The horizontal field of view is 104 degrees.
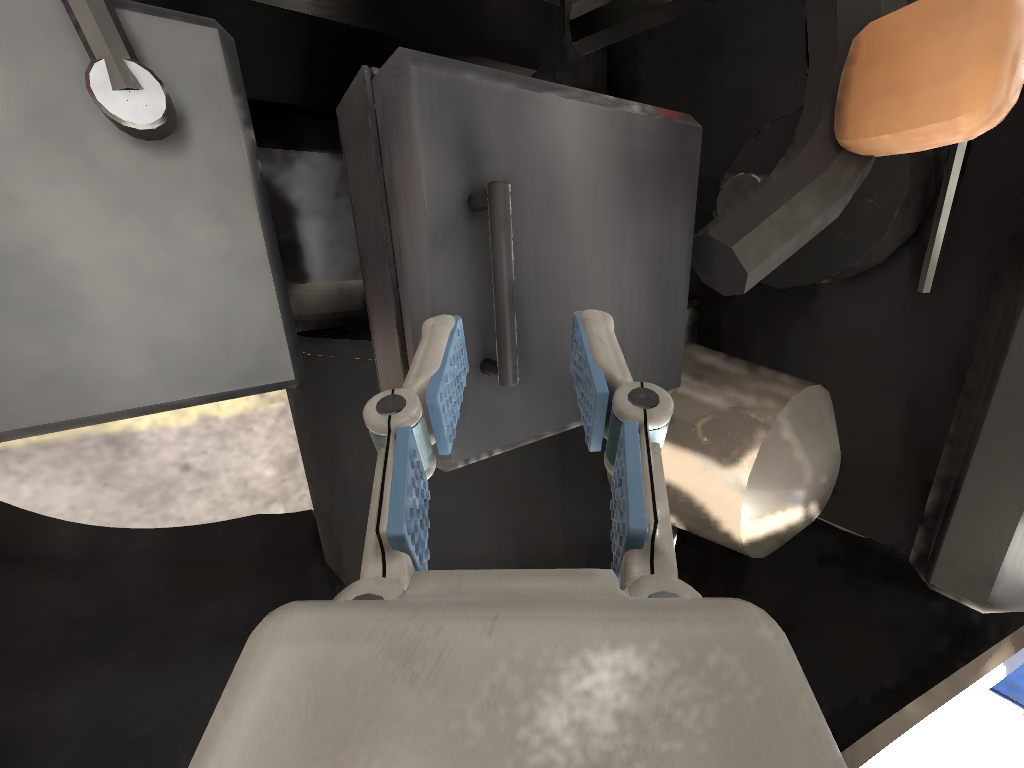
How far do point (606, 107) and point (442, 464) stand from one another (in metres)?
0.215

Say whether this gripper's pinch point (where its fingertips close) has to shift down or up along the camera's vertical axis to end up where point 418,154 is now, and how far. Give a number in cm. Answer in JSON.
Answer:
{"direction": "up", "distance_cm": 9.1}

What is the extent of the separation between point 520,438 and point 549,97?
18.0 cm

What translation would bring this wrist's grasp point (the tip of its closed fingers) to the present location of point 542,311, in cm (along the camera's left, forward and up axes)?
(-1.5, 8.9, 3.4)

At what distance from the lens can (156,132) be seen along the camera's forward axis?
0.525 feet

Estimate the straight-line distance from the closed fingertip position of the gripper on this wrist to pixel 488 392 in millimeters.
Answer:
84

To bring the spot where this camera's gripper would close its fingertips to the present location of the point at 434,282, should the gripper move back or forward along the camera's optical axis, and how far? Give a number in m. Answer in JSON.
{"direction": "forward", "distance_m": 0.051}

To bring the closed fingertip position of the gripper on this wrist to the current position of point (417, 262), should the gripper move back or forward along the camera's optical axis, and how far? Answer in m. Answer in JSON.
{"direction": "forward", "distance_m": 0.049}

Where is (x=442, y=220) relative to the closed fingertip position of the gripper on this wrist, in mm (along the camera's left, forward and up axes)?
(34, 46, 68)

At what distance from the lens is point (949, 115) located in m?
0.228

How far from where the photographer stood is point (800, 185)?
28.3 centimetres

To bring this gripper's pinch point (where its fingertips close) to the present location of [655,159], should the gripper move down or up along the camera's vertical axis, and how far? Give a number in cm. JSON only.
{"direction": "up", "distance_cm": 13.2}

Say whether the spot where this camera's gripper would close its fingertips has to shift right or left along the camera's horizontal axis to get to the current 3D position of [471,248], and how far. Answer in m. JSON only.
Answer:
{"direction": "left", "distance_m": 0.022}

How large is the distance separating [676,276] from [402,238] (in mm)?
195

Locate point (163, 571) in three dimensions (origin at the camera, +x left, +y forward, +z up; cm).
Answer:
(50.3, 57.5, -27.0)

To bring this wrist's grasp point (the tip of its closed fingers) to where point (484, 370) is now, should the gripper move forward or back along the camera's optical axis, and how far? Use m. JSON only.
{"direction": "forward", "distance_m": 0.070}

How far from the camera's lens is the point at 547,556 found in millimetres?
476

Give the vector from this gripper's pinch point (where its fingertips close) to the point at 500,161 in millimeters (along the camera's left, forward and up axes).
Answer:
(8, 55, 100)

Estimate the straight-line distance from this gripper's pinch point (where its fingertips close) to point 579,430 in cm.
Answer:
31.4

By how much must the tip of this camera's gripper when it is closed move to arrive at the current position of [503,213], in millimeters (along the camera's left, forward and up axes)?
(6, 33, 66)
